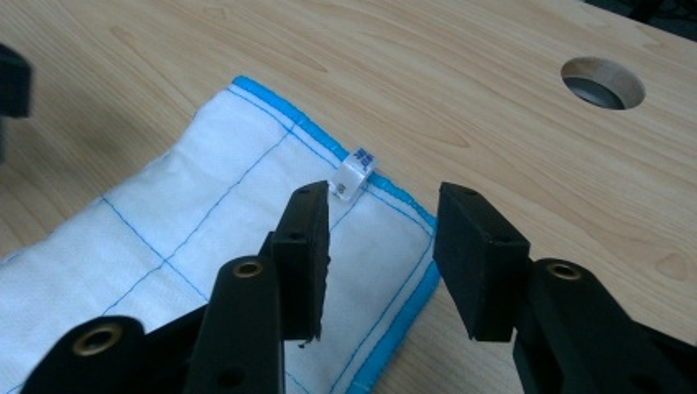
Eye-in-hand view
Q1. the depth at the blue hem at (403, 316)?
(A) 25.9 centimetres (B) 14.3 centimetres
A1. B

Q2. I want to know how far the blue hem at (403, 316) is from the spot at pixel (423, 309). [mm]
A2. 10 millimetres.

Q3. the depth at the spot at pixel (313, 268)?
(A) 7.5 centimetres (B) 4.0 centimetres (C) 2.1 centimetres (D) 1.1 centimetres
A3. A

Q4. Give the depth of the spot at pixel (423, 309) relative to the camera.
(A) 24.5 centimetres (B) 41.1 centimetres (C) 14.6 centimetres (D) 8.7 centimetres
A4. C

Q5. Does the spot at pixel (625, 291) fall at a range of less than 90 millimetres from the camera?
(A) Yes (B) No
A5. B

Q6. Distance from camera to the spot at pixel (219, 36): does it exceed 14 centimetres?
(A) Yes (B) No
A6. A

